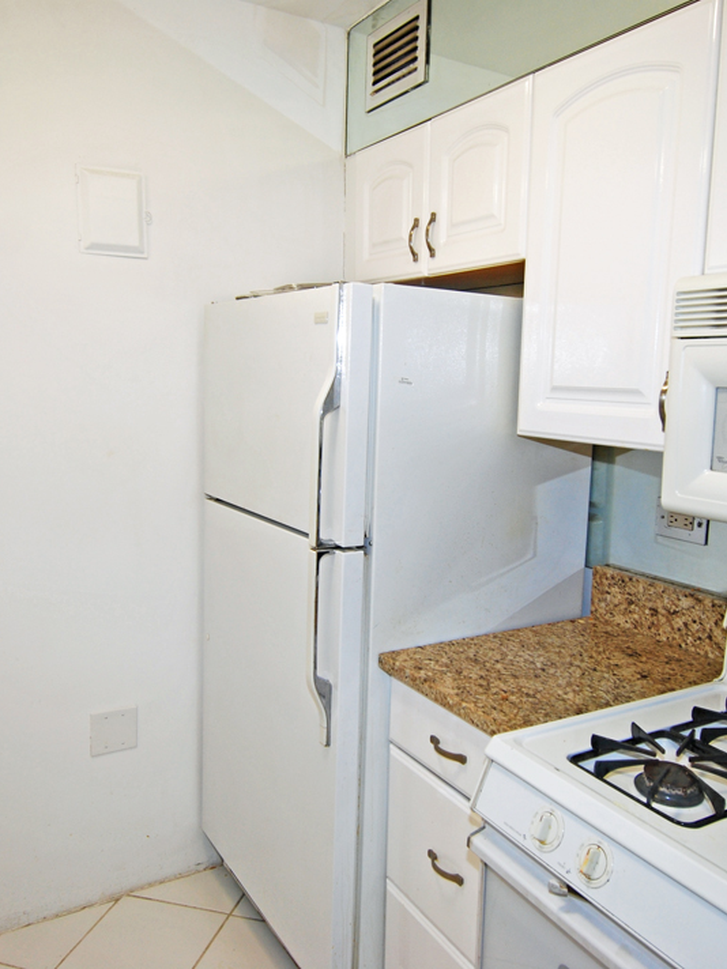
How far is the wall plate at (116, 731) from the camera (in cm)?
216.0
